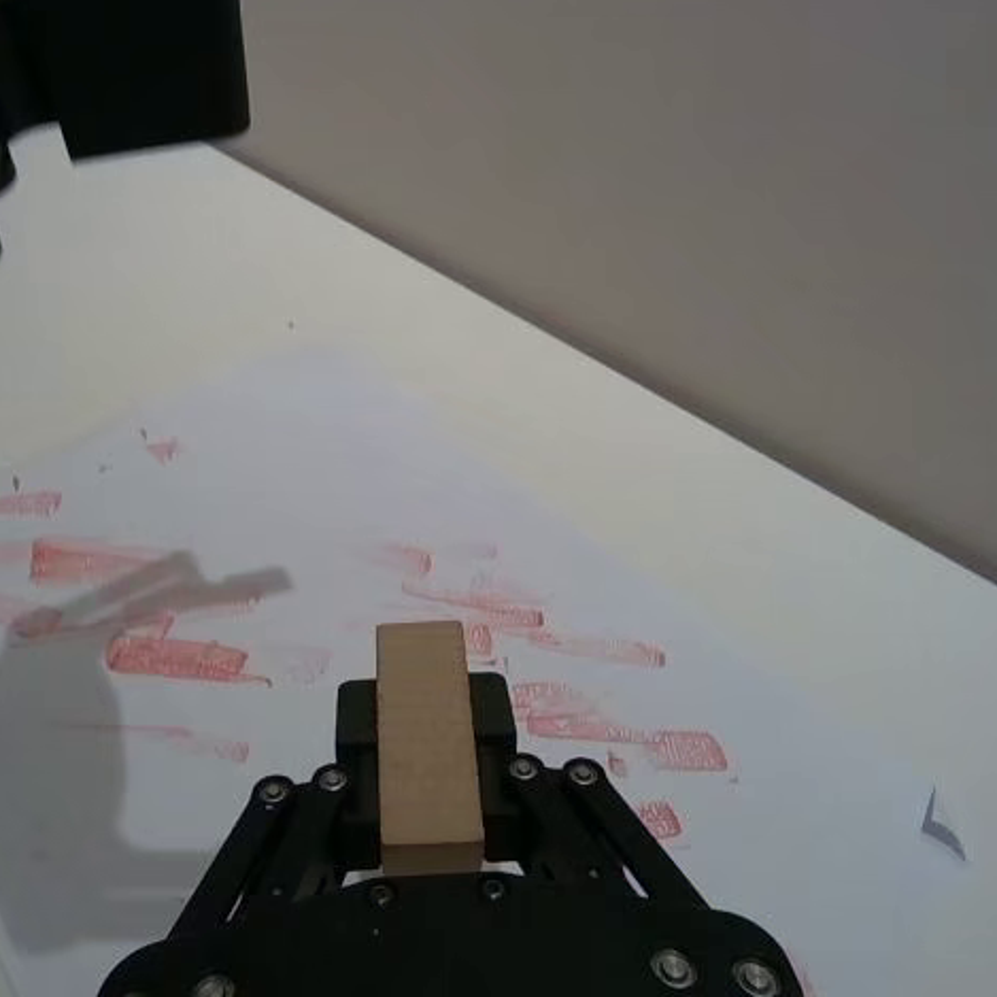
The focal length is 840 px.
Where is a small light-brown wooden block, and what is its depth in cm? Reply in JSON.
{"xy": [428, 751], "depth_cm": 14.6}
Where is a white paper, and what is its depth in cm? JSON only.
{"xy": [305, 498], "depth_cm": 30.1}
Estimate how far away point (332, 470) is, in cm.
31.2
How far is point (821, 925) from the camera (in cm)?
20.9
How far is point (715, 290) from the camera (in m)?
0.335
